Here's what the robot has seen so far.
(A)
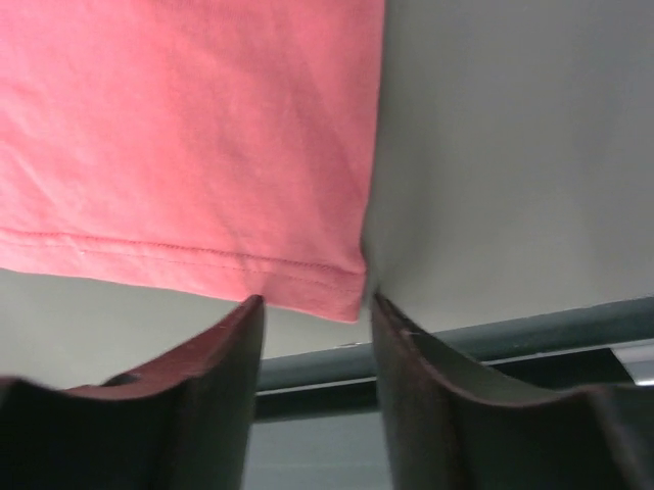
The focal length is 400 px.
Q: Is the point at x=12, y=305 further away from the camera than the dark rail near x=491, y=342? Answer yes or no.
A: yes
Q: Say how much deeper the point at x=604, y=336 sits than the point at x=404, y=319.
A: Around 2.8 cm, I think.
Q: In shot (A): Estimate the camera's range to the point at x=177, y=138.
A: The camera is 12.4 cm from the point at x=177, y=138.
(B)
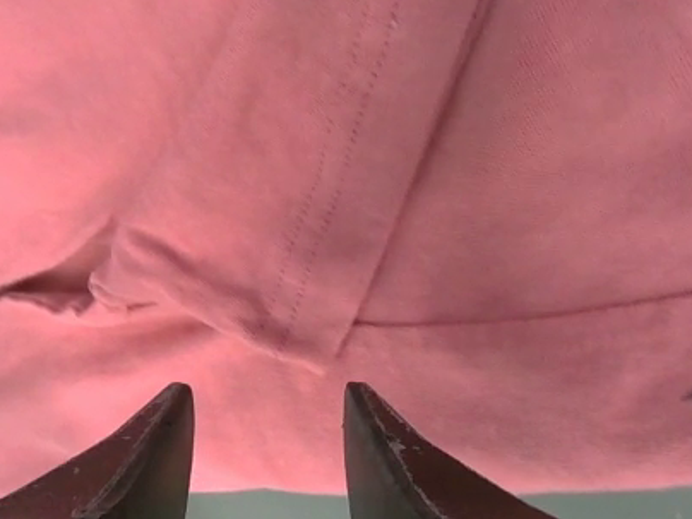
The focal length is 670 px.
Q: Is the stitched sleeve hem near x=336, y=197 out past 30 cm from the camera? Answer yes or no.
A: no
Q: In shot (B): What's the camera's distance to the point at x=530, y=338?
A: Depth: 15.6 cm.
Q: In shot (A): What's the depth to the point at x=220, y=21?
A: That's 10.4 cm.
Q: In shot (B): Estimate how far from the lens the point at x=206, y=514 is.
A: Its depth is about 25.3 cm.
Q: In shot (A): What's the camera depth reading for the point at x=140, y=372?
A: Looks like 7.9 cm.
